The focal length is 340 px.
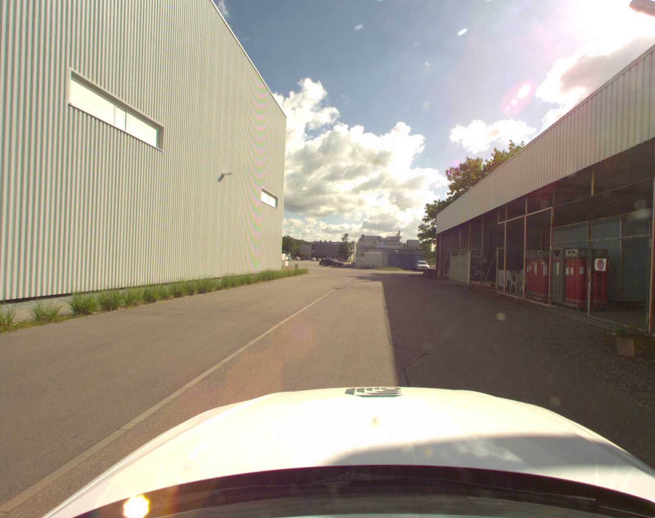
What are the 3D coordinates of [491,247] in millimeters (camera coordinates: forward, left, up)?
(29438, -15067, 986)

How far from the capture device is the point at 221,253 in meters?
20.6

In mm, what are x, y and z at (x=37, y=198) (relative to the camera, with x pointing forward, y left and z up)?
(10054, 7534, 1570)

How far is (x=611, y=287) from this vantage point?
973 centimetres

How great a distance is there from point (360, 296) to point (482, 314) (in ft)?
19.9

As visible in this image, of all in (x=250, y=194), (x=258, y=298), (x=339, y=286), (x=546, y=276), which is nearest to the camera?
(x=546, y=276)

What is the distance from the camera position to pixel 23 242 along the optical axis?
384 inches

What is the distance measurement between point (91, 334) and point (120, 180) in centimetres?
776

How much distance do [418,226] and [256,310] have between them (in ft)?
111

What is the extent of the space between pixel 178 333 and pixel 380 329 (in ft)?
13.4

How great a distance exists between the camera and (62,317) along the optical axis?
7957 mm

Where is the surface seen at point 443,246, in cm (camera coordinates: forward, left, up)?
(3014, -1074, 109)

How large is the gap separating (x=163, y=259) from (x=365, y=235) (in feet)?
173

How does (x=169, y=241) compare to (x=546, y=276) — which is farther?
(x=169, y=241)

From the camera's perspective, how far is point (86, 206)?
37.9 ft

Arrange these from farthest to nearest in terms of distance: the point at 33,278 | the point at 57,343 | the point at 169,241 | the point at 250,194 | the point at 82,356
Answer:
the point at 250,194, the point at 169,241, the point at 33,278, the point at 57,343, the point at 82,356

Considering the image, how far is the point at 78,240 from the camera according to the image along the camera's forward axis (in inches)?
445

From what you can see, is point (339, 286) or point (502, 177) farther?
point (339, 286)

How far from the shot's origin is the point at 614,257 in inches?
379

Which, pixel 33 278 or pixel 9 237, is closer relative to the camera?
pixel 9 237

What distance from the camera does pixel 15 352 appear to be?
5650 millimetres

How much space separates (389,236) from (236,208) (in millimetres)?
46567

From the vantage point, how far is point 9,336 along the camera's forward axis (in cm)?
670
